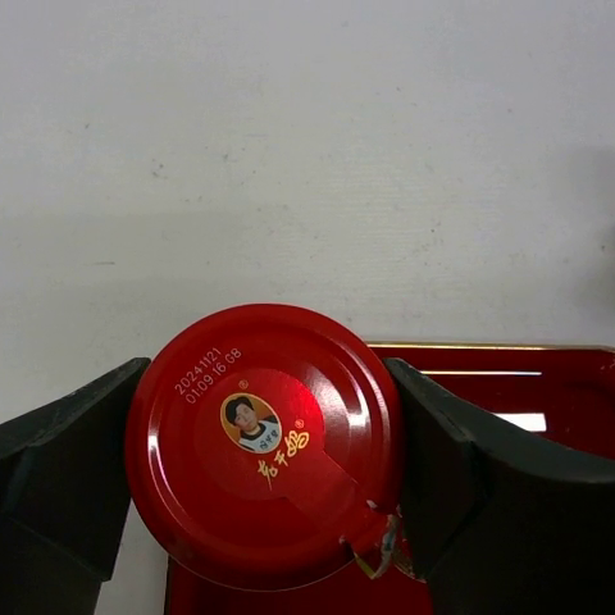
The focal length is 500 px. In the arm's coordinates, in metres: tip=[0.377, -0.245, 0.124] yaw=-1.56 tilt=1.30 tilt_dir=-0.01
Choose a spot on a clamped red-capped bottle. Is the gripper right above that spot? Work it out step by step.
Clamped red-capped bottle: at (265, 442)
Going straight down, the gripper lands at: (264, 370)
Offset right in the picture ≈ -0.001 m
Offset up in the picture ≈ -0.026 m
Picture right, in the arm's axes = (cos(yaw), sin(yaw)) = (cos(-1.56), sin(-1.56)) = (0.011, -1.000)
Picture up, in the arm's axes = (-sin(yaw), cos(yaw)) = (1.000, 0.011)
Move = offset right × picture right + offset up × picture up = -0.001 × (0.011, -1.000) + (-0.026) × (1.000, 0.011) = (-0.026, 0.001) m
Goal = tip + move = (0.377, -0.245) + (-0.026, 0.001) = (0.351, -0.244) m
Length of the move = √((-0.026)² + 0.001²) = 0.026 m
Lined up (within 0.02 m)? 0.026 ≥ 0.02, so no
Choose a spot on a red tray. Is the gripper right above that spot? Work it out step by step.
Red tray: at (578, 397)
Going straight down, the gripper lands at: (264, 370)
Offset right in the picture ≈ 0.168 m
Offset up in the picture ≈ 0.020 m (as if seen from straight overhead; perspective puts the point's pixel below the landing spot)
Picture right, in the arm's axes = (cos(yaw), sin(yaw)) = (cos(-1.56), sin(-1.56)) = (0.011, -1.000)
Picture up, in the arm's axes = (-sin(yaw), cos(yaw)) = (1.000, 0.011)
Move = offset right × picture right + offset up × picture up = 0.168 × (0.011, -1.000) + 0.020 × (1.000, 0.011) = (0.022, -0.168) m
Goal = tip + move = (0.377, -0.245) + (0.022, -0.168) = (0.399, -0.413) m
Length of the move = √(0.022² + (-0.168)²) = 0.169 m
Lined up (within 0.02 m)? 0.169 ≥ 0.02, so no
